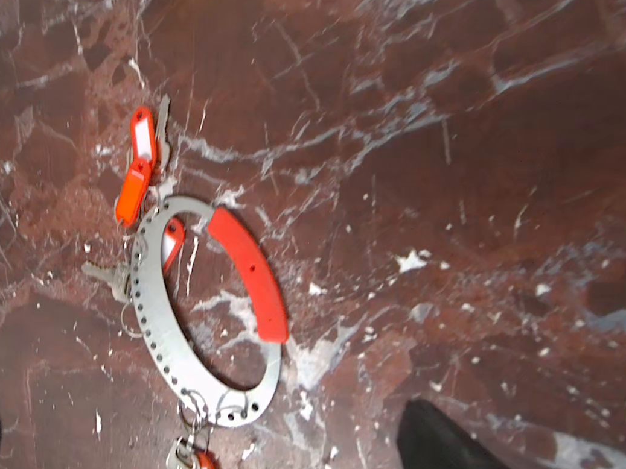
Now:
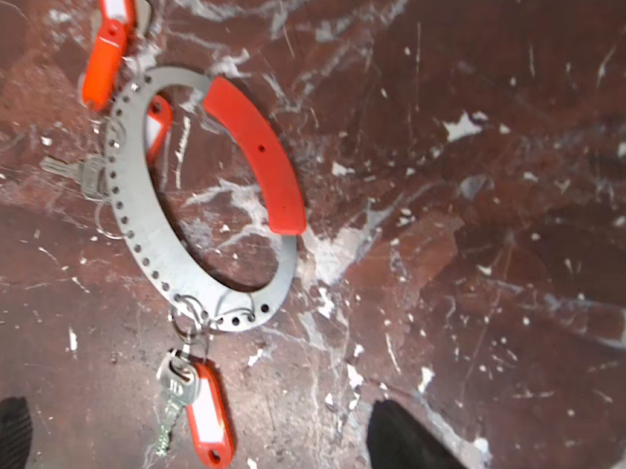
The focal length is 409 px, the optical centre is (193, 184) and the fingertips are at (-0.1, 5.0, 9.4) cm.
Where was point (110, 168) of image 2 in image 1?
[135, 275]
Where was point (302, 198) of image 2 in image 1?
[285, 311]
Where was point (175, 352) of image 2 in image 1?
[181, 441]
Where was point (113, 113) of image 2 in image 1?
[139, 230]
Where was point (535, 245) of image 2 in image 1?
[475, 368]
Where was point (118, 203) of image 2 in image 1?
[139, 305]
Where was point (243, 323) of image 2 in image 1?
[237, 419]
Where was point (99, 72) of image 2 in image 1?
[129, 197]
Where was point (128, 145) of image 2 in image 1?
[149, 257]
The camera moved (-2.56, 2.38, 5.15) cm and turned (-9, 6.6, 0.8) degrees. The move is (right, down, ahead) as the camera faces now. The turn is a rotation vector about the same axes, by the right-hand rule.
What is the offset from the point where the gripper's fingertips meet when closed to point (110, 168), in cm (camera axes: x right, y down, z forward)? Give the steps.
Same point in image 1: (135, 275)
Lens distortion: small, but non-square pixels can throw off triangulation
Depth ≈ 22.6 cm
Right of the camera = (x - centre x) * depth / focal length = (110 - 193) * 22.6 / 409 = -4.6 cm
Down from the camera = (y - centre y) * depth / focal length = (168 - 184) * 22.6 / 409 = -0.9 cm
From the fingertips = (right, down, depth) - fingertips = (-4.6, -0.9, 22.6) - (-0.1, 5.0, 9.4) = (-4.5, -5.9, 13.2) cm
Is that point where the fingertips would close? no
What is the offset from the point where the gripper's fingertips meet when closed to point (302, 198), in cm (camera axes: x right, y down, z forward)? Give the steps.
Same point in image 1: (285, 311)
Lens distortion: small
Without the rotation = (285, 311) rotated by (9, -6.6, -0.8) degrees = (235, 241)
Shift in x = 235 - 302 = -67 px
Pixels from centre = 235 - 193 = 42 px
Depth = (focal length * move right - pixels from centre * move ahead) / shift = (409 * (-2.56) - 42 * 5.15) / (-67) = (-1047.04 - 216.3) / (-67) = -1263.34 / (-67) = 18.9 cm
Right of the camera = (x - centre x) * depth / focal length = (302 - 193) * 18.9 / 409 = 5.0 cm
Down from the camera = (y - centre y) * depth / focal length = (198 - 184) * 18.9 / 409 = 0.6 cm
From the fingertips = (right, down, depth) - fingertips = (5.0, 0.6, 18.9) - (-0.1, 5.0, 9.4) = (5.1, -4.4, 9.5) cm
Is that point where the fingertips would close? no
